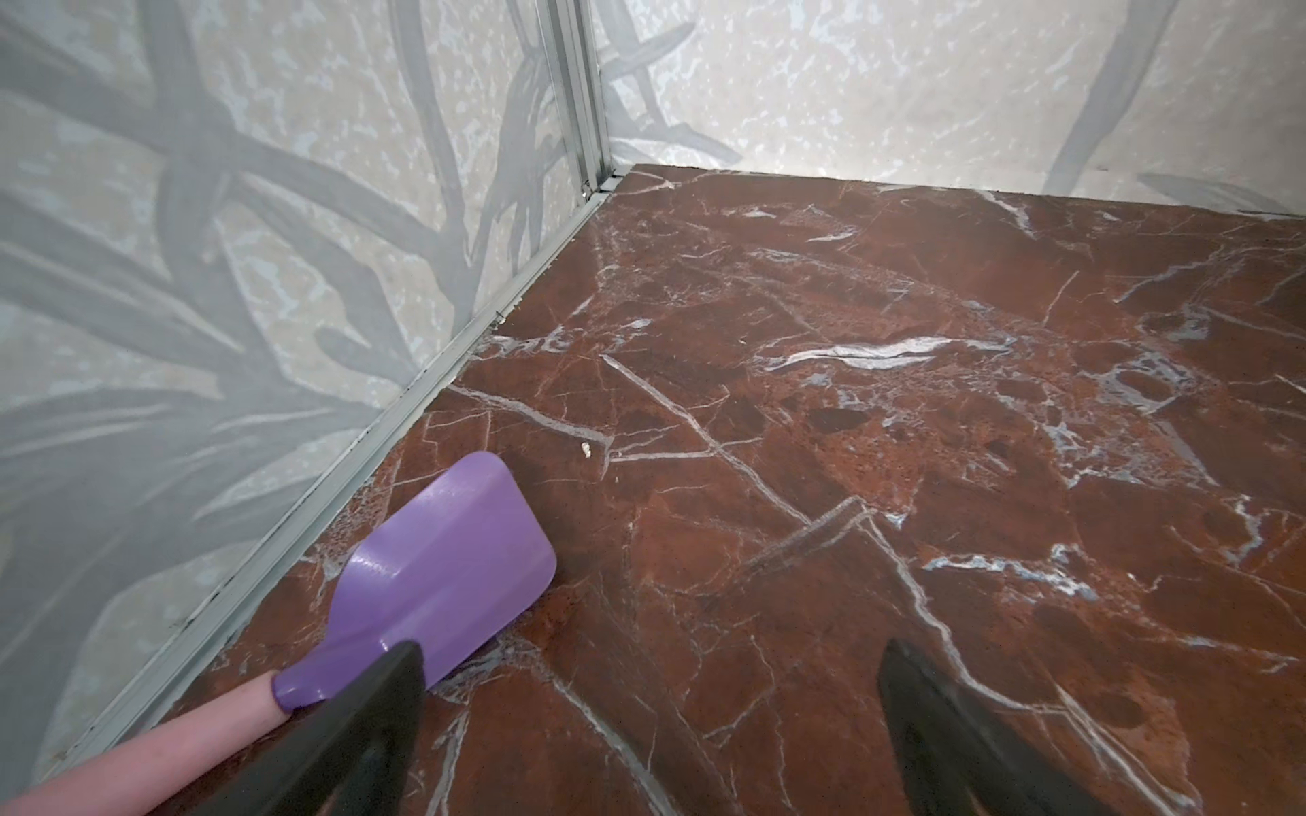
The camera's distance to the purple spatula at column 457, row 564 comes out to 170 mm.
